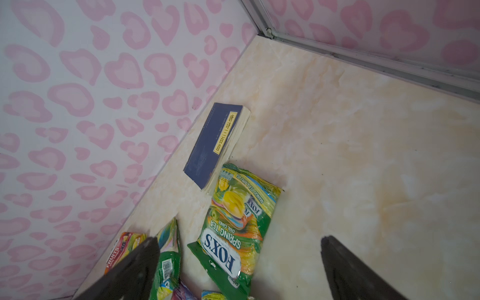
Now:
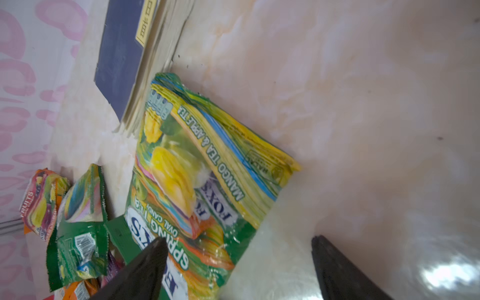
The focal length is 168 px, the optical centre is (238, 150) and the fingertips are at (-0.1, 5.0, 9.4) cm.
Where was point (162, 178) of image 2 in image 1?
[228, 204]
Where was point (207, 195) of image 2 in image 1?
[249, 204]
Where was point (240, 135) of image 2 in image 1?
[260, 181]
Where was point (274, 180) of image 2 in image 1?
[273, 193]
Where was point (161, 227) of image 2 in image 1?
[226, 231]
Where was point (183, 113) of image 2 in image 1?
[238, 176]
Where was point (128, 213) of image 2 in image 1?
[203, 234]
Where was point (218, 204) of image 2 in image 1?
[254, 207]
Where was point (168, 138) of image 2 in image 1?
[232, 186]
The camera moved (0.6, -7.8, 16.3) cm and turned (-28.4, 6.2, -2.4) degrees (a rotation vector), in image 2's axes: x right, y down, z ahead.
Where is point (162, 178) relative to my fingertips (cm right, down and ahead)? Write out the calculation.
Same point in image 1: (228, 204)
Lens distortion: small
Corrected for the turn = (228, 204) rotated by (28.4, -6.2, 2.4) degrees = (209, 118)
Parallax in y = 118 - 178 = -60 px
Pixels from centre = 118 - 150 = -32 px
Depth = (focal length * move down - pixels from centre * move ahead) / parallax = (168 * (-7.8) - (-32) * 16.3) / (-60) = (-1310.4 - (-521.6)) / (-60) = -788.8 / (-60) = 13.1 cm
Right of the camera ≈ -5.9 cm
Down from the camera ≈ 2.0 cm
From the fingertips = (right, down, depth) - fingertips = (-5.9, 2.0, 13.1) - (-0.1, 5.0, 9.4) = (-5.8, -3.0, 3.7) cm
If I closed now, would that point be between the fingertips? no
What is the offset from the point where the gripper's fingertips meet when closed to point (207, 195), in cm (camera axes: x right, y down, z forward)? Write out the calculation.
Same point in image 1: (249, 204)
Lens distortion: small
Corrected for the turn = (249, 204) rotated by (28.4, -6.2, 2.4) degrees = (230, 119)
Parallax in y = 119 - 195 = -76 px
Pixels from centre = 119 - 150 = -31 px
Depth = (focal length * move down - pixels from centre * move ahead) / parallax = (168 * (-7.8) - (-31) * 16.3) / (-76) = (-1310.4 - (-505.3)) / (-76) = -805.1 / (-76) = 10.6 cm
Right of the camera ≈ -1.9 cm
Down from the camera ≈ 2.6 cm
From the fingertips = (right, down, depth) - fingertips = (-1.9, 2.6, 10.6) - (-0.1, 5.0, 9.4) = (-1.8, -2.4, 1.2) cm
If I closed now, would that point be between the fingertips? no
